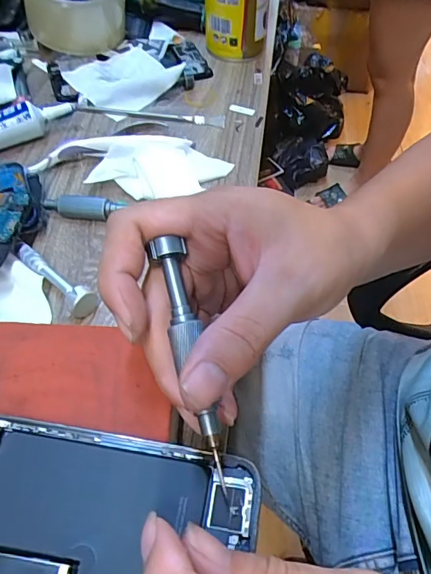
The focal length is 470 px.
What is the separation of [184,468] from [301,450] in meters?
0.256

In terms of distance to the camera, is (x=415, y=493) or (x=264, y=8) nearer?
(x=415, y=493)

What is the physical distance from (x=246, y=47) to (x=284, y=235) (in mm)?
366

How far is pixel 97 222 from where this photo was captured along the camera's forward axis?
1.144 ft

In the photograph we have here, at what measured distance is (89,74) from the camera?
465 mm

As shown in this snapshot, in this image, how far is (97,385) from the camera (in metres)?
0.227

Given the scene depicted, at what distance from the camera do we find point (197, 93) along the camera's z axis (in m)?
0.451

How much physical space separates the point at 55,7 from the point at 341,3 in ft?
5.038

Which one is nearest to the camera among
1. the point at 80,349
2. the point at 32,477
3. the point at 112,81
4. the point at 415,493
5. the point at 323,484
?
the point at 32,477

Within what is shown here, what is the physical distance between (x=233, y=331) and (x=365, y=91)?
1.910m

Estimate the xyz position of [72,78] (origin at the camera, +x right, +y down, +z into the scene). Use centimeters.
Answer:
(-14.1, -20.5, 46.1)

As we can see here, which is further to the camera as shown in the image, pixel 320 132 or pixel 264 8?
pixel 320 132

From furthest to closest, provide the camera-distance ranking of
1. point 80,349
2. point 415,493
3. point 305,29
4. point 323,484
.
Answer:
1. point 305,29
2. point 323,484
3. point 415,493
4. point 80,349

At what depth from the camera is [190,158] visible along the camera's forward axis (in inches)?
15.03

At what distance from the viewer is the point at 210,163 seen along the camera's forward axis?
0.385 metres

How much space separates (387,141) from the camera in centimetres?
124.8

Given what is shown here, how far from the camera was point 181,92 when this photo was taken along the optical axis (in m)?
0.454

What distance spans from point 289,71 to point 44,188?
134.6 centimetres

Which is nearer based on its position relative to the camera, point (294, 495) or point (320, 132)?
point (294, 495)

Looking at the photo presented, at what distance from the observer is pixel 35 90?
465mm

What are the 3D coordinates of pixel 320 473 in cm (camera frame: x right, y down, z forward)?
(9.3, 16.5, 41.3)

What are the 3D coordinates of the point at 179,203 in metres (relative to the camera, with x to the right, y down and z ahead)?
(-0.015, -0.036, 0.202)

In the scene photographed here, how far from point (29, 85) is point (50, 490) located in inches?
16.30
